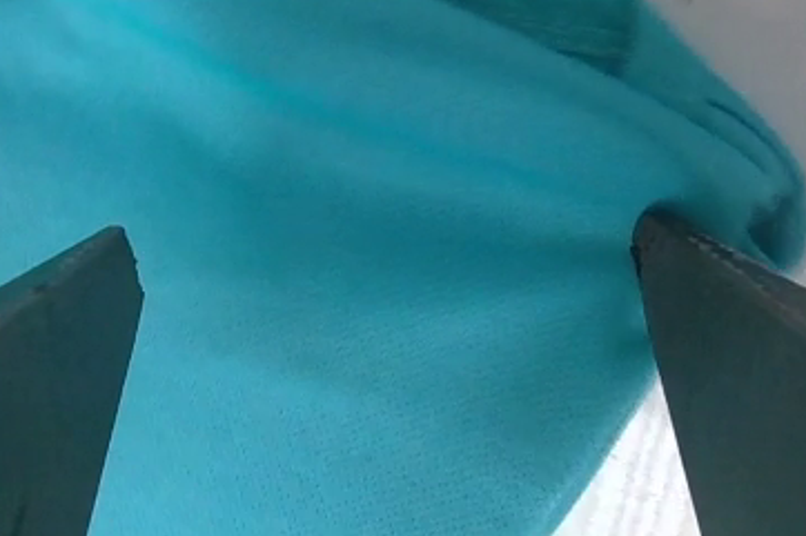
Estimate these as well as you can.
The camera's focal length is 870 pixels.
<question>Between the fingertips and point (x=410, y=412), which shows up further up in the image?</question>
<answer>In the image, the fingertips appear further up.</answer>
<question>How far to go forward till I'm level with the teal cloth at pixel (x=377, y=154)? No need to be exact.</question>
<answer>Looks like 0.03 meters.</answer>
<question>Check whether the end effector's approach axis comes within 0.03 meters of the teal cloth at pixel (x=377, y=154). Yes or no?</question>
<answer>Yes</answer>
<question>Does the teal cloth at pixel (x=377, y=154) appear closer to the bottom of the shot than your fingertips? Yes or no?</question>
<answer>No.</answer>
